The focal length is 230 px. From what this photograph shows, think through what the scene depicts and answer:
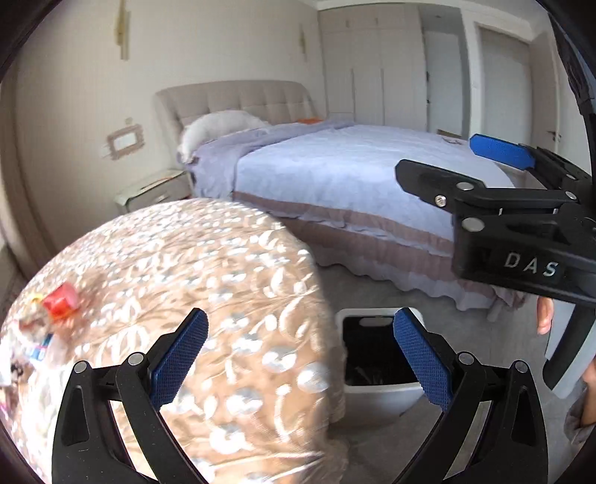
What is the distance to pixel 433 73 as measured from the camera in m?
2.264

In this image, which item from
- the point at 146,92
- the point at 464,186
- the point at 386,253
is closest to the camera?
the point at 464,186

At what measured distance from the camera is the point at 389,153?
92.1cm

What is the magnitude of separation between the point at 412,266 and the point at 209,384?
0.826m

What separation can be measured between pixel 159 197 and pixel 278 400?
4.542 feet

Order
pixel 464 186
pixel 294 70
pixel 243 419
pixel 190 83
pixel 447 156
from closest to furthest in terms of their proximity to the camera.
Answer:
pixel 464 186 → pixel 243 419 → pixel 447 156 → pixel 190 83 → pixel 294 70

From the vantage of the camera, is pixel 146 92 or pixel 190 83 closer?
pixel 146 92

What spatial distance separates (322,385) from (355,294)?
0.820 m

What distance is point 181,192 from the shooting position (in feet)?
4.241

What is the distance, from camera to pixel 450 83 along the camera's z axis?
223.5 cm

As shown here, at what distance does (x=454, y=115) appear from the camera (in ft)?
8.294

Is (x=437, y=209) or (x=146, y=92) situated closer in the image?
(x=437, y=209)

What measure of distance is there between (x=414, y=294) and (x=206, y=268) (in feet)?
2.848

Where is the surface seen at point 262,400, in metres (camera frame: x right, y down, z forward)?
(-0.027, 0.110, 0.140)

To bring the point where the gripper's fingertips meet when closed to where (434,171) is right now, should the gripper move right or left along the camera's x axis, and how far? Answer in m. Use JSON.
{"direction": "right", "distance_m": 0.063}

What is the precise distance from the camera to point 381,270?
912mm

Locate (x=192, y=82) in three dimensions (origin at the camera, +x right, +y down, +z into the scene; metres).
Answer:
(-0.858, -1.342, 1.330)

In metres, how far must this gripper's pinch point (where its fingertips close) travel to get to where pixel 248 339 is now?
0.087

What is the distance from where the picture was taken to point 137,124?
3.704ft

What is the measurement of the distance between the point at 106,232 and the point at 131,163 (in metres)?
1.182

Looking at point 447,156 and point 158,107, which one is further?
point 158,107

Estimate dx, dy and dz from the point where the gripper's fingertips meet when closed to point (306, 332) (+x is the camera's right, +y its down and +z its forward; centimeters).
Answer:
(0.6, 3.7, 5.7)

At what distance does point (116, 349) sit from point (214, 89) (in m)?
1.987

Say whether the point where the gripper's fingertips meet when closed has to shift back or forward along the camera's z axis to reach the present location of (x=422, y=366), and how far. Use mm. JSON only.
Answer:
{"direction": "back", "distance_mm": 58}

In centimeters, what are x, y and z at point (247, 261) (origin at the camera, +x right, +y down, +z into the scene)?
(-6.6, 1.5, 28.5)

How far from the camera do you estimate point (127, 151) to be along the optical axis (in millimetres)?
1149

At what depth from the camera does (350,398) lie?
1.188ft
